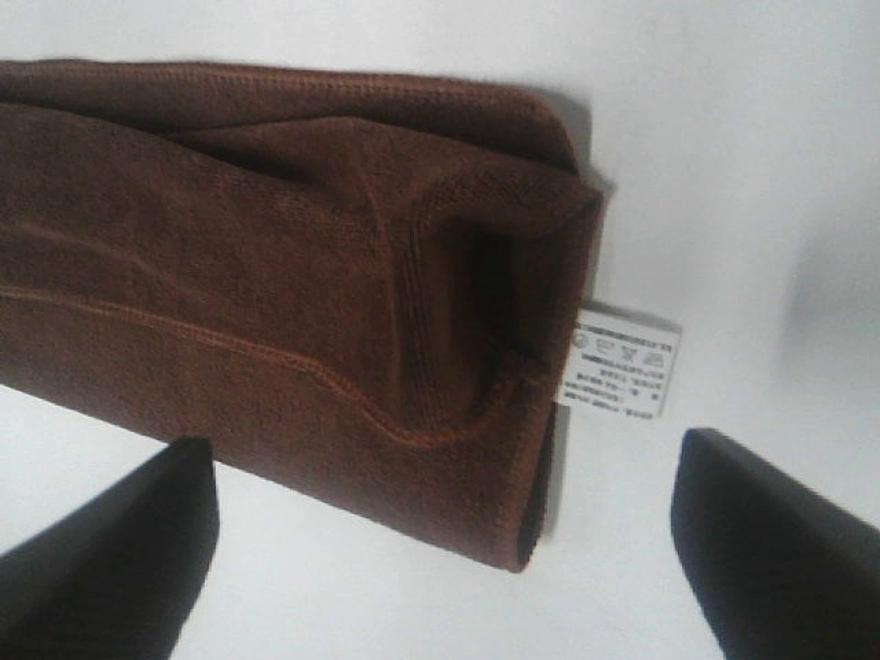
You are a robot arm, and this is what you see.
> Are my fingertips within 5 centimetres of the tag? Answer yes or no.
No
